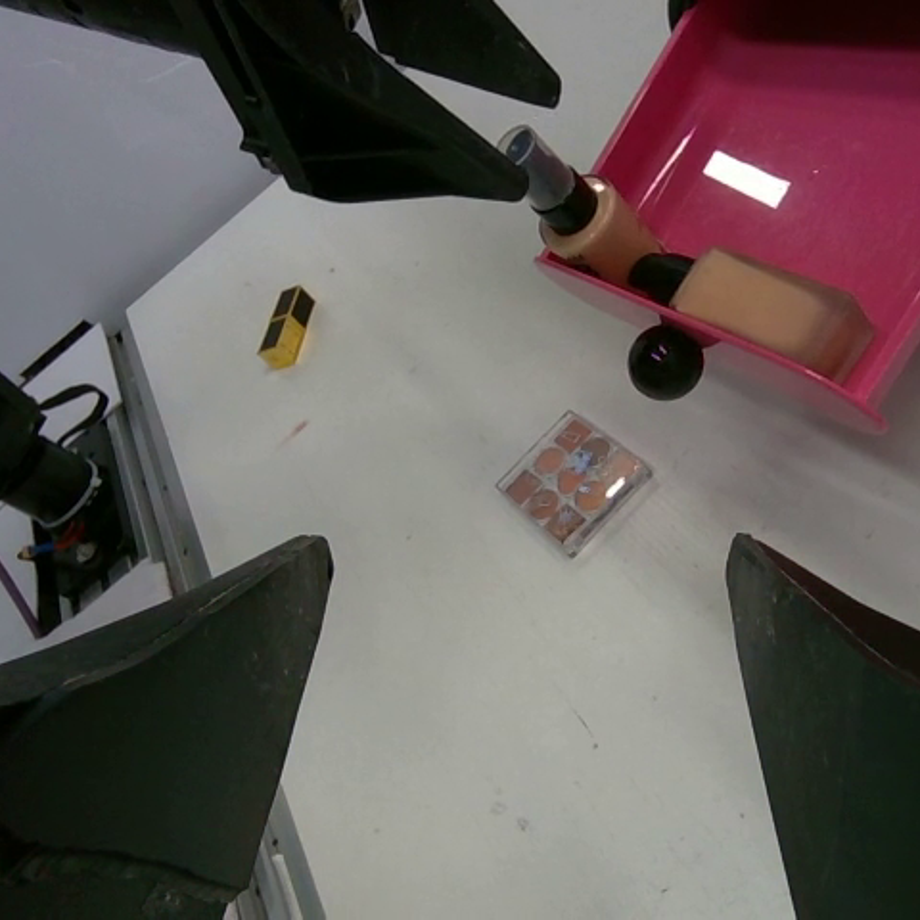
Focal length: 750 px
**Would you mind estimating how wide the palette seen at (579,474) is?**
6.7 centimeters

